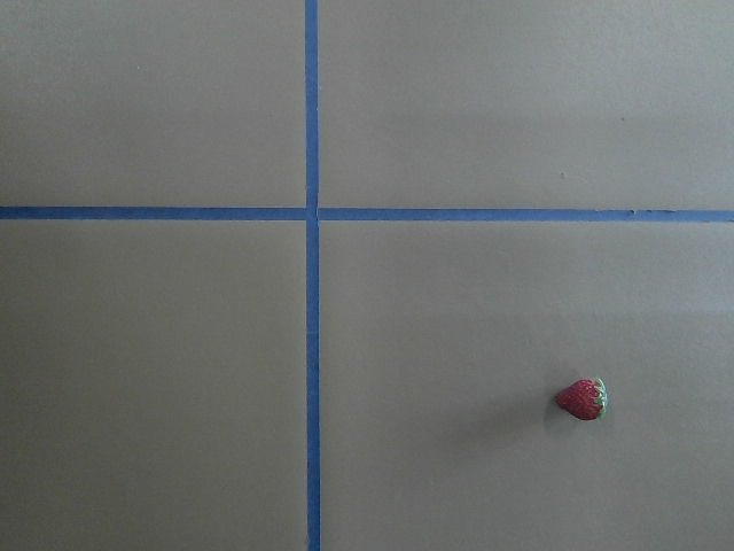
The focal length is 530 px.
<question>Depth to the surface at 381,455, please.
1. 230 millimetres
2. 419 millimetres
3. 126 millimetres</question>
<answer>2.</answer>
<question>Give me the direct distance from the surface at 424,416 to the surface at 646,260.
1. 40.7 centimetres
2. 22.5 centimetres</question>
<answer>2.</answer>
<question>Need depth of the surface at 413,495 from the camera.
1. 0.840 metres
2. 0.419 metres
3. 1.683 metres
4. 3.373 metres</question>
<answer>2.</answer>
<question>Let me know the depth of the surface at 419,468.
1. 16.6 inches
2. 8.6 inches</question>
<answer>1.</answer>
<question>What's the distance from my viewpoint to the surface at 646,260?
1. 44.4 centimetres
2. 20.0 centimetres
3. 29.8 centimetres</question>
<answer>1.</answer>
